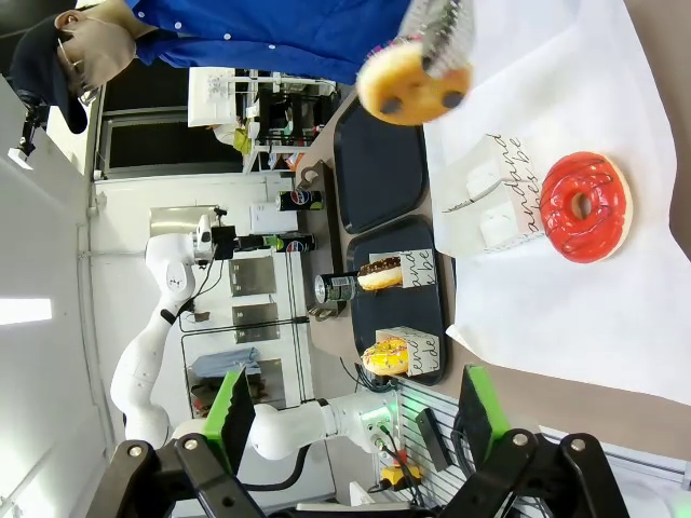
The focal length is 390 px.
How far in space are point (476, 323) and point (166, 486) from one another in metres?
0.424

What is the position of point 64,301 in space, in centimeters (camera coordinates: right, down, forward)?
(-270.9, 33.5, 305.7)

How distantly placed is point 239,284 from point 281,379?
1315mm

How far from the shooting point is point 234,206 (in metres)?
4.347

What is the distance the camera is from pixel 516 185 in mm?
365

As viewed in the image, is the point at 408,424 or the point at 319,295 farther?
the point at 408,424

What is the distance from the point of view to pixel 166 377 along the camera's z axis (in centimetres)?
398.8

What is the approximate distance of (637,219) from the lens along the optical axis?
10.21 inches

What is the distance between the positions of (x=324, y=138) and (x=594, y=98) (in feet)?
2.499

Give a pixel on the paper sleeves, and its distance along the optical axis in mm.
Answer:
(499, 195), 383 mm

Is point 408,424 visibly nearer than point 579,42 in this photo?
No

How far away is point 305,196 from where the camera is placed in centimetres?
98.5

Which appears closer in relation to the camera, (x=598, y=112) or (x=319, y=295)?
(x=598, y=112)

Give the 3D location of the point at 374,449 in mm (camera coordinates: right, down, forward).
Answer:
(79, 520, 1029)

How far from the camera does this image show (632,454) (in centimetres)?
28.1

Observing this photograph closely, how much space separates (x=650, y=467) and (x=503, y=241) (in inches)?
11.42

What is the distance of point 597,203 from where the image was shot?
267mm

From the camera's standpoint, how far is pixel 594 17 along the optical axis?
0.832ft
